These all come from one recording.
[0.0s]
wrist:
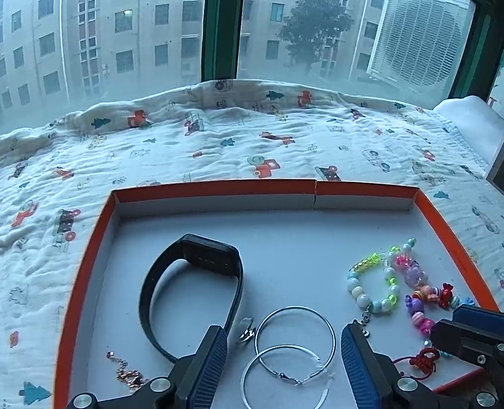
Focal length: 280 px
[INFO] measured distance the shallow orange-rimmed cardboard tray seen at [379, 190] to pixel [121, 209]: 24.4 centimeters
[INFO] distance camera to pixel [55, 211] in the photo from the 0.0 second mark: 24.6 centimeters
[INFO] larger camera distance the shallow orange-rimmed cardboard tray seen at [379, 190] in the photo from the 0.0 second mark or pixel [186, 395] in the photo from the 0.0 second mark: the shallow orange-rimmed cardboard tray seen at [379, 190] in the photo from the 0.0 second mark
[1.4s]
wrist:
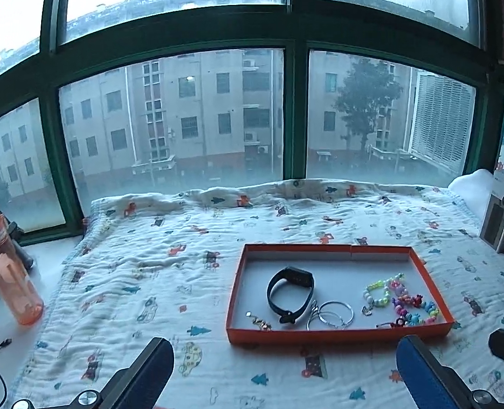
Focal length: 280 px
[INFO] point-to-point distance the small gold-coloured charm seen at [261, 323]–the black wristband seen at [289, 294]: 7.0 centimeters
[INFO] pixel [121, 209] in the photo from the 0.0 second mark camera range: 23.5 centimeters
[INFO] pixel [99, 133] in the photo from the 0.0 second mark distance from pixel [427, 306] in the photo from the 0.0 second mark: 46.5 centimeters
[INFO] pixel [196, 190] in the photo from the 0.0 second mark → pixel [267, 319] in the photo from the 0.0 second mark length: 12.7 centimeters
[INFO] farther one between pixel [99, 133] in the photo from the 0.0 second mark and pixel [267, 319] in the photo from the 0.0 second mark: pixel [99, 133] in the photo from the 0.0 second mark
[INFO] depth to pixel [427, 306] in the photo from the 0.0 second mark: 17.5 centimeters
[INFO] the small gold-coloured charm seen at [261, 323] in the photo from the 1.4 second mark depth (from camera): 34.4 centimeters
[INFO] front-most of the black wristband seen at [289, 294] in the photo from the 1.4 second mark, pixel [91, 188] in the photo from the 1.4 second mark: the black wristband seen at [289, 294] in the photo from the 1.4 second mark
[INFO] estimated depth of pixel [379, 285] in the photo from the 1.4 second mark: 39.0 centimeters
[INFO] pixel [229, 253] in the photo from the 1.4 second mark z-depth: 50.1 centimeters
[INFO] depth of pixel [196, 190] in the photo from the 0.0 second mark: 24.0 centimeters
